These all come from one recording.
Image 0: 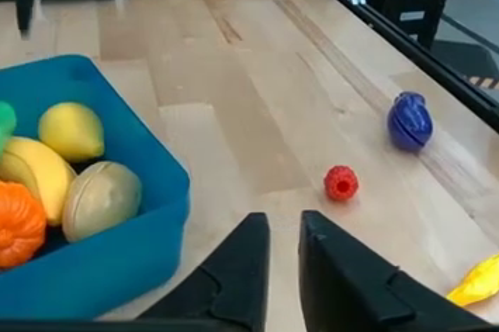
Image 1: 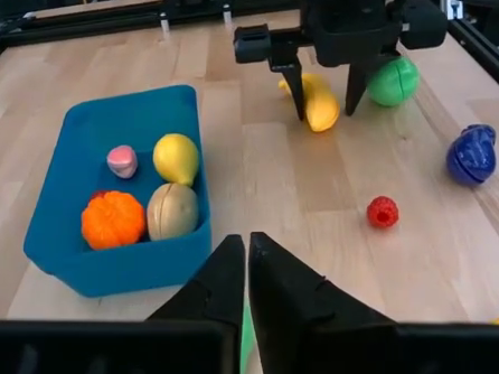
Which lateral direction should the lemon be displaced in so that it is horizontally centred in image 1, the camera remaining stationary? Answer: right
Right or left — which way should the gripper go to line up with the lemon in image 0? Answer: left
